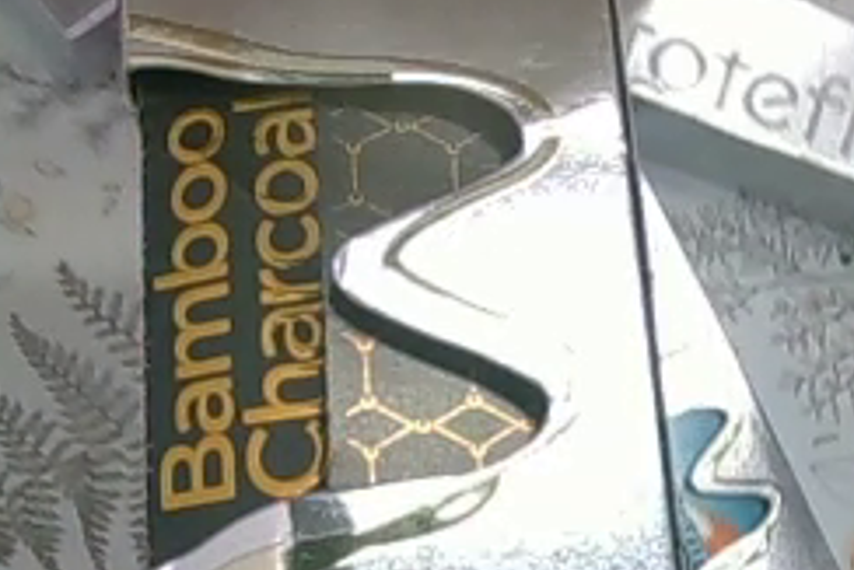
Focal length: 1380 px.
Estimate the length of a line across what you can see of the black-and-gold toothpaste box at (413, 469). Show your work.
Physical size ≈ 4.5 cm
Edge pixels: (149, 472), (667, 468)
Size in pixels = sqrt((667 - 149)^2 + (472 - 468)^2) = 518 px
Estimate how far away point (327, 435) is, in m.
0.120
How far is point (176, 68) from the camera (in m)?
0.130
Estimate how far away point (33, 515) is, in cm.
37.3
